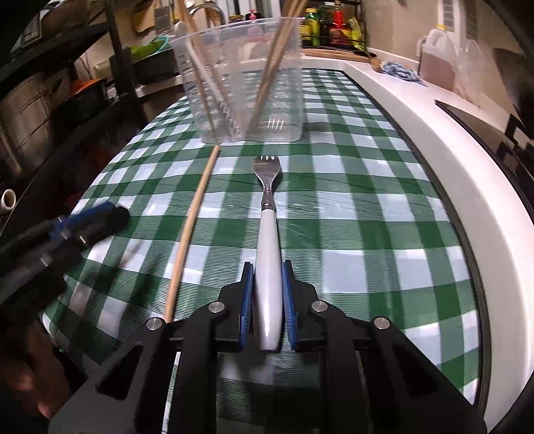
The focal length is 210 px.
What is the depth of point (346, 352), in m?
0.053
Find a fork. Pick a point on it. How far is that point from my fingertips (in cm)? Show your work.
Where the fingertips would meet: at (268, 275), depth ≈ 12.9 cm
Fork: at (267, 288), depth ≈ 11.1 cm
Forward = object depth − fingertip depth = 11.1 − 12.9 = -1.8 cm
Right of the fingertips ≈ -0.1 cm
Down from the fingertips ≈ 0.3 cm
Straight-line distance = √(forward² + right² + down²) = √((-1.8)² + (-0.1)² + 0.3²) = 1.8 cm
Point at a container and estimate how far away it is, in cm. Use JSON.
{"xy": [238, 48], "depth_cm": 15.7}
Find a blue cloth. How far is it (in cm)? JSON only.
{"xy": [393, 68], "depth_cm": 33.7}
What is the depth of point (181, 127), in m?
0.316
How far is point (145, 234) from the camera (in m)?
0.167
